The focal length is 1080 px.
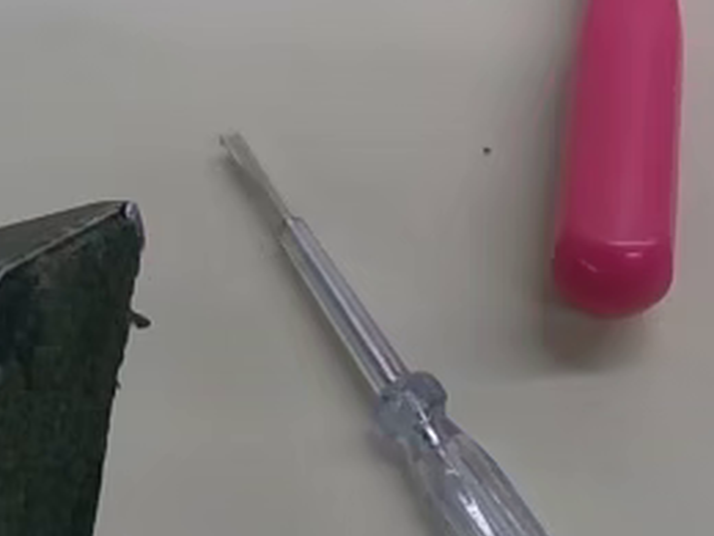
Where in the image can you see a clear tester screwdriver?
(468, 498)

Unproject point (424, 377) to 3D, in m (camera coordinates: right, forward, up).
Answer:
(0.012, 0.187, -0.019)

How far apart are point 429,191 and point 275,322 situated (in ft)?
0.132

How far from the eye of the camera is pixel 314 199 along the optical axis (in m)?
0.216

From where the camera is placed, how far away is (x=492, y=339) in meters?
0.192

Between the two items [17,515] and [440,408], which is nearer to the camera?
[17,515]

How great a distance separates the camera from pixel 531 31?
0.234 m

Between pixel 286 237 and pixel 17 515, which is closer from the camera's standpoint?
pixel 17 515

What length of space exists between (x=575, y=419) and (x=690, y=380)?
0.83 inches

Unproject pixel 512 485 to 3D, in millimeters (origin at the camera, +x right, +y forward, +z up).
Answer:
(26, 176, -36)

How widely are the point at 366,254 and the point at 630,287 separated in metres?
0.054

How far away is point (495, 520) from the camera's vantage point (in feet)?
0.570

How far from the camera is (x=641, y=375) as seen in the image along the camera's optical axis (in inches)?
7.20

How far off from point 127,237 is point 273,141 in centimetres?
13.1

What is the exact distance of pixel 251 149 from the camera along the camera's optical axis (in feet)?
0.737

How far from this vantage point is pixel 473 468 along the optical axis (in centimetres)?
17.9

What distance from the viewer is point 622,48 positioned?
0.201 m
